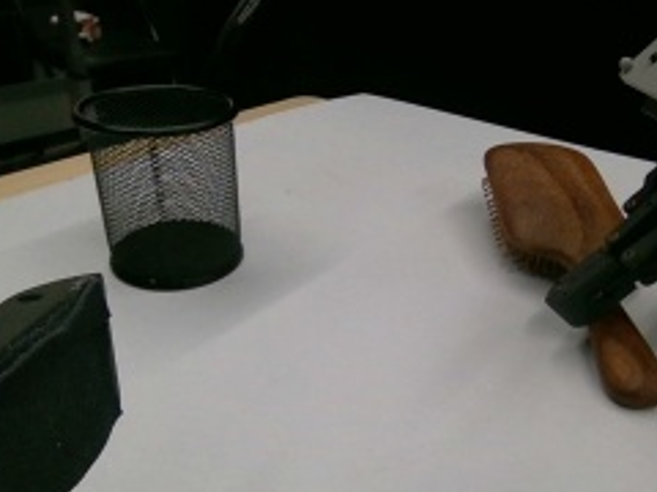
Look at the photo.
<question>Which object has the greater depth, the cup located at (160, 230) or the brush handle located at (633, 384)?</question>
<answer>the cup</answer>
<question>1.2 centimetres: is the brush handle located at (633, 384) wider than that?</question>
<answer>yes</answer>
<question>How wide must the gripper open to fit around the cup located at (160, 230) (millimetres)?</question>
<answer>75 millimetres</answer>
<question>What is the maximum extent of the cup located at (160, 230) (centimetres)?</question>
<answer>12.6 centimetres</answer>
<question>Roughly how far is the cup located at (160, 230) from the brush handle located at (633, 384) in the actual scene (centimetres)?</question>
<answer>26.2 centimetres</answer>
